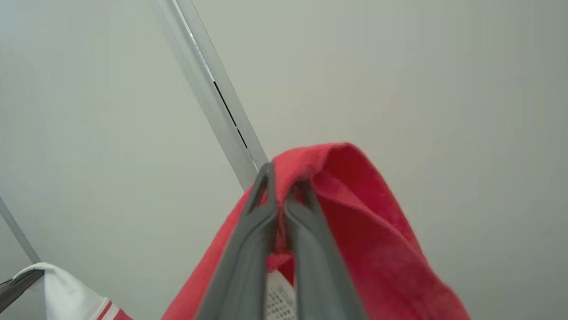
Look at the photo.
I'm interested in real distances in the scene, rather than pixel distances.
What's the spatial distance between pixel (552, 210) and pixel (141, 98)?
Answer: 704 mm
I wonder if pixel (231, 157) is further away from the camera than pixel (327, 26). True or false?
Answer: true
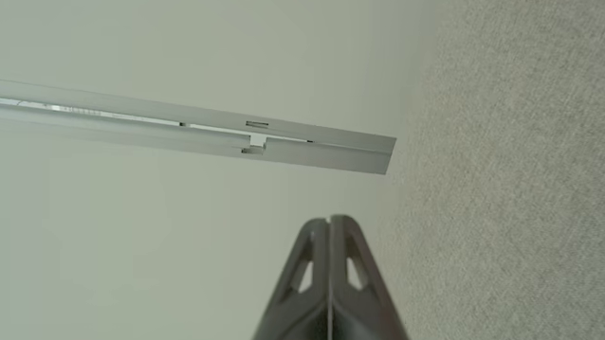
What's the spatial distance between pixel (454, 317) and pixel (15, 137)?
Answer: 742 mm
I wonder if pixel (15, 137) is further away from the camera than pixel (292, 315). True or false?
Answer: true
